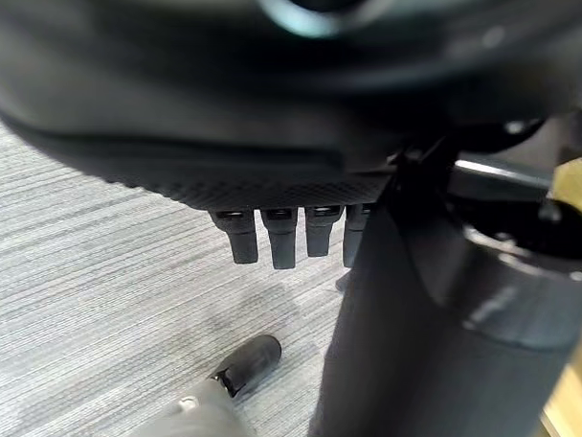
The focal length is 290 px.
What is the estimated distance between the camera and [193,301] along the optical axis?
543 mm

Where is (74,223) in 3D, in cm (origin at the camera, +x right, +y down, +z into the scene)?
(-38.8, 1.0, 54.5)

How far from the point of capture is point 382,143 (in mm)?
60

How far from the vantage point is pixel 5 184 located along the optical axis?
21.26 inches

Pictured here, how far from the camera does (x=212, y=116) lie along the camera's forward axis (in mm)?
55

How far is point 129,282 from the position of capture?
0.536 meters

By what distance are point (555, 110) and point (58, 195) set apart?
0.683 meters

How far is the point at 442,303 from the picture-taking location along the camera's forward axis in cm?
5.1

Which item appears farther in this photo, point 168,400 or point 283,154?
point 168,400

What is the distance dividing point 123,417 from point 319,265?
42.4 centimetres

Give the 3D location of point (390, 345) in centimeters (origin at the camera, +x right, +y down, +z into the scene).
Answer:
(2.1, 2.7, 6.0)

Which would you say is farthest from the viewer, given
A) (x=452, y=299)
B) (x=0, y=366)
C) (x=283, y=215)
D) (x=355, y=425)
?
(x=0, y=366)

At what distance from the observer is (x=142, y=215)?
0.567 meters

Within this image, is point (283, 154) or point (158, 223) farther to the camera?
point (158, 223)

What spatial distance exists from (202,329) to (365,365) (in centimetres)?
52.8

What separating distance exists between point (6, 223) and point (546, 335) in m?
0.719

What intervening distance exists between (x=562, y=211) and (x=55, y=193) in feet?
2.262

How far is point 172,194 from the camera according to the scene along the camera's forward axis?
8.4cm

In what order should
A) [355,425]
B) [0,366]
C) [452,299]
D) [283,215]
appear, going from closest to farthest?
[452,299] < [355,425] < [283,215] < [0,366]

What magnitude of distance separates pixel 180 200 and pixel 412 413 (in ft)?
0.269

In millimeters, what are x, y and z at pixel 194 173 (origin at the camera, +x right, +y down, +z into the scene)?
(-22, -10, 70)

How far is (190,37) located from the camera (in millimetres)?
45
